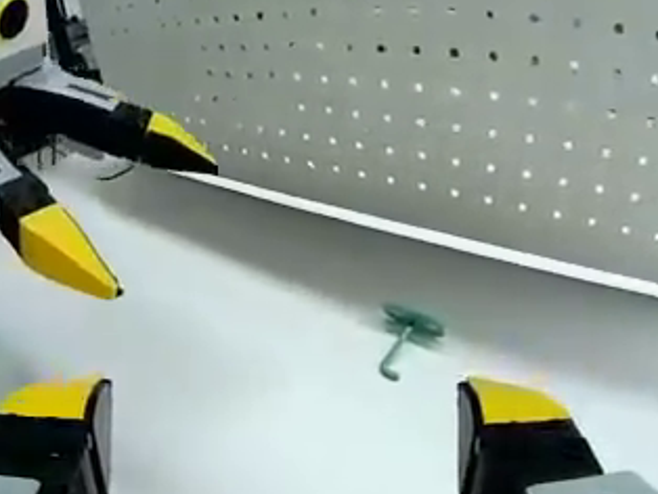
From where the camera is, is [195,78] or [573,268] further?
[195,78]

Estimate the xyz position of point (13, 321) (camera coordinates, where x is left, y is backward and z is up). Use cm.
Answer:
(27.2, -31.6, -7.7)

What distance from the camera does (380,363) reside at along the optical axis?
0.27 meters

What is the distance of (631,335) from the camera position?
0.801 feet

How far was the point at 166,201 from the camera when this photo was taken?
0.45 meters

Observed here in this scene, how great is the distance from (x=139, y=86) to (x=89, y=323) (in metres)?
0.28

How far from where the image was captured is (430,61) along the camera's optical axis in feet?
0.86

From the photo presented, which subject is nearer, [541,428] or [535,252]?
[541,428]

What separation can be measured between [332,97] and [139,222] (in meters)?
0.24

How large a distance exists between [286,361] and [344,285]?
0.254 feet

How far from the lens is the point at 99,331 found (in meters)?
0.31

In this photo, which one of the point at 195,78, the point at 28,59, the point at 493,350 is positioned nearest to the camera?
the point at 28,59

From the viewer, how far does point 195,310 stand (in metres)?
0.32

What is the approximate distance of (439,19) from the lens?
242 mm

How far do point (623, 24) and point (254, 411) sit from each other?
30.4 centimetres

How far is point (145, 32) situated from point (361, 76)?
251 millimetres

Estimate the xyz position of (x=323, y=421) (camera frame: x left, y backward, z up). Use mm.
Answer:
(1, -240, -100)

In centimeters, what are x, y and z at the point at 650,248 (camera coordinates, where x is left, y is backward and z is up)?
(-22.3, -24.9, -1.1)

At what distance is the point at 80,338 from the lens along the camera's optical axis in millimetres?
301

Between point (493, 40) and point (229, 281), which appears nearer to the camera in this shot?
point (493, 40)

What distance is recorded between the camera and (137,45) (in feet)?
1.34

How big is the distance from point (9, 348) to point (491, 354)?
1.182 ft

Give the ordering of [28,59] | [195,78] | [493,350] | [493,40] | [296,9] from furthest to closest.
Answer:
[195,78] → [296,9] → [493,350] → [493,40] → [28,59]
